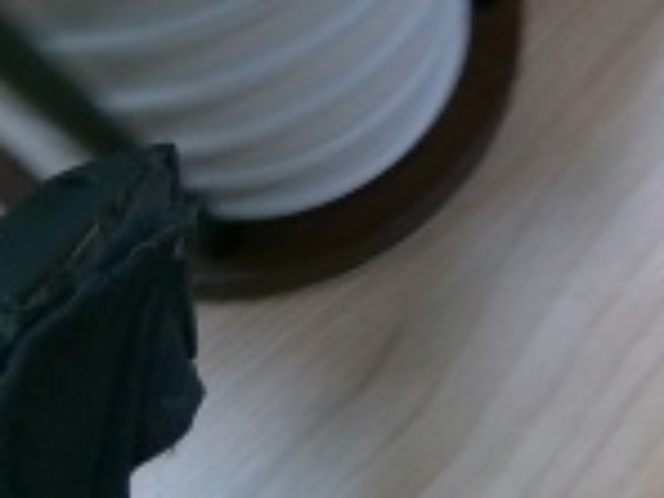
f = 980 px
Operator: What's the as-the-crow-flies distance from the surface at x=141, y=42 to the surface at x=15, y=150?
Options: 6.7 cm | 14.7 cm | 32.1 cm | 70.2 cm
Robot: 6.7 cm
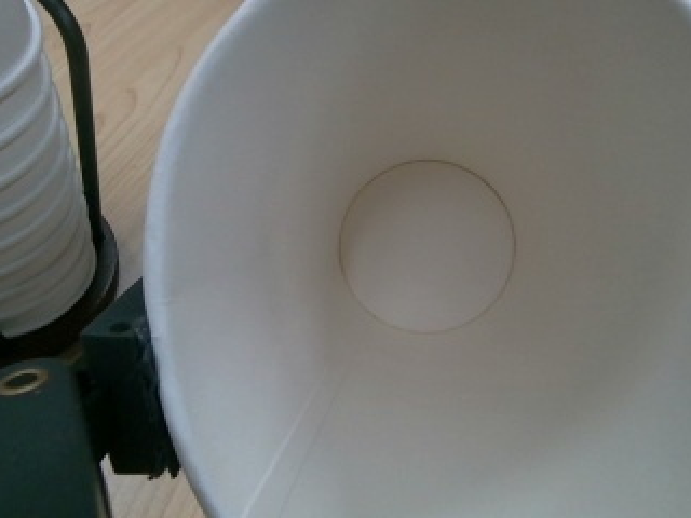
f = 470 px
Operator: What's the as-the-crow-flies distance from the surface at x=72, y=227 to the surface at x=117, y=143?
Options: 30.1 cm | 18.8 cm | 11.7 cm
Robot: 11.7 cm
